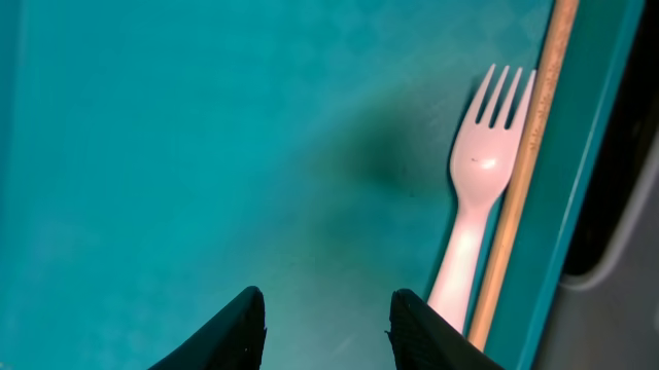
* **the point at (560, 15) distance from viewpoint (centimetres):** 13.2
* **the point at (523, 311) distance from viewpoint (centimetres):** 13.6
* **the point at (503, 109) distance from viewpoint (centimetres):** 13.8
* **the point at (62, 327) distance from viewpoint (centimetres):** 19.5
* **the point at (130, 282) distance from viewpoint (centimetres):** 18.4
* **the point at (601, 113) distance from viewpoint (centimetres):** 12.3
